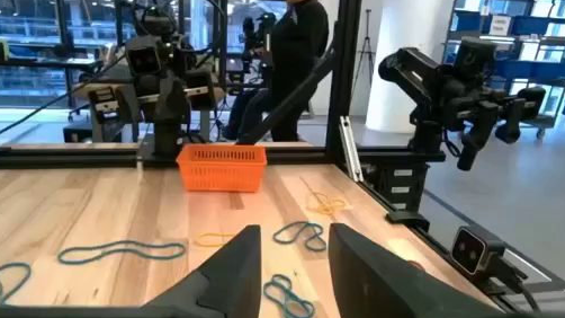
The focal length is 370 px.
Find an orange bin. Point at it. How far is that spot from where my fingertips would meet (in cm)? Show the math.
Where the fingertips would meet: at (299, 241), depth ≈ 11.0 cm
Orange bin: at (222, 168), depth ≈ 62.0 cm
Forward = object depth − fingertip depth = 62.0 − 11.0 = 51.0 cm
Right of the fingertips ≈ -8.4 cm
Down from the fingertips ≈ -3.4 cm
Total distance = √(forward² + right² + down²) = √(51.0² + (-8.4)² + (-3.4)²) = 51.8 cm
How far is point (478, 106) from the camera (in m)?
0.781
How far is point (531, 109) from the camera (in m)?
0.771
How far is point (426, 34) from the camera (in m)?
3.809
